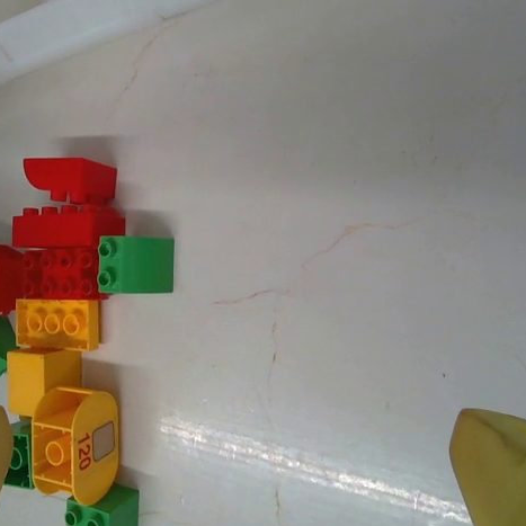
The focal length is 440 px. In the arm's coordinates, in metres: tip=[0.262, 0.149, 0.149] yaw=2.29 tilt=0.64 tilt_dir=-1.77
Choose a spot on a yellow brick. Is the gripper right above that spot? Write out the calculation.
Yellow brick: pixel (36, 371)
Spot straight below the gripper: (344, 346)
Error right in the image ≈ -0.176 m
Error up in the image ≈ -0.023 m
Image right, in the arm's axes = (cos(yaw), sin(yaw)) = (cos(2.29), sin(2.29)) = (-0.659, 0.752)
Image up, in the arm's axes = (-sin(yaw), cos(yaw)) = (-0.752, -0.659)
Move = error right × image right + error up × image up = -0.176 × (-0.659, 0.752) + (-0.023) × (-0.752, -0.659) = (0.133, -0.117) m
New position = tip + move = (0.262, 0.149) + (0.133, -0.117) = (0.395, 0.032) m
Distance to move = √(0.133² + (-0.117)²) = 0.177 m
Lined up (within 0.02 m)? 0.177 ≥ 0.02, so no
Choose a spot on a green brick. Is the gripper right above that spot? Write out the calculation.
Green brick: pixel (135, 264)
Spot straight below the gripper: (344, 346)
Error right in the image ≈ -0.107 m
Error up in the image ≈ 0.040 m
Image right, in the arm's axes = (cos(yaw), sin(yaw)) = (cos(2.29), sin(2.29)) = (-0.659, 0.752)
Image up, in the arm's axes = (-sin(yaw), cos(yaw)) = (-0.752, -0.659)
Move = error right × image right + error up × image up = -0.107 × (-0.659, 0.752) + 0.040 × (-0.752, -0.659) = (0.040, -0.107) m
New position = tip + move = (0.262, 0.149) + (0.040, -0.107) = (0.302, 0.042) m
Distance to move = √(0.040² + (-0.107)²) = 0.114 m
Lined up (within 0.02 m)? 0.114 ≥ 0.02, so no
